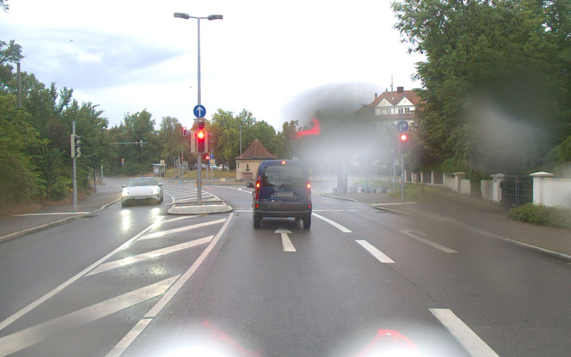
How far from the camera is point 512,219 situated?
49.3ft

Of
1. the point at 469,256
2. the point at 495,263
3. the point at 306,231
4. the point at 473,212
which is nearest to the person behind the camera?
the point at 495,263

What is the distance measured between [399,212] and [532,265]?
34.6 feet

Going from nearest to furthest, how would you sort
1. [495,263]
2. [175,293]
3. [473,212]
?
[175,293] → [495,263] → [473,212]

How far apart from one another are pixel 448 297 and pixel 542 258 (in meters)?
4.10

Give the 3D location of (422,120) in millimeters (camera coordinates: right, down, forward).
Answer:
(6921, -2792, 25120)

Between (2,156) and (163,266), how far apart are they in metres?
17.2

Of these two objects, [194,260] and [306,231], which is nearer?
[194,260]

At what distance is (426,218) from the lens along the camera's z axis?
16.6 metres

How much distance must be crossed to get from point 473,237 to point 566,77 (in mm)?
12901

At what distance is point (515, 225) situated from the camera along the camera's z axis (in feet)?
45.1

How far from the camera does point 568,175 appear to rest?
1433cm

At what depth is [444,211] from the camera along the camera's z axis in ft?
60.1

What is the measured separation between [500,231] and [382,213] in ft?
20.9

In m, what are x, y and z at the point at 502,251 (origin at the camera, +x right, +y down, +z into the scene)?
(4.47, 1.42, 10.26)

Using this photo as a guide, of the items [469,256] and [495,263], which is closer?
[495,263]

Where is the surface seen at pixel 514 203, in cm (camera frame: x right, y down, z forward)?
(717, 73, 1553)

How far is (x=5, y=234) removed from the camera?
44.7 ft

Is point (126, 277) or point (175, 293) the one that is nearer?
point (175, 293)

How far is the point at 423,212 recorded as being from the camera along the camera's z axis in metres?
18.0

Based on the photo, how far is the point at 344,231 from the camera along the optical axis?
13170mm

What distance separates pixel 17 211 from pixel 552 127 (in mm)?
24370

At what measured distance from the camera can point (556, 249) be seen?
9625 millimetres
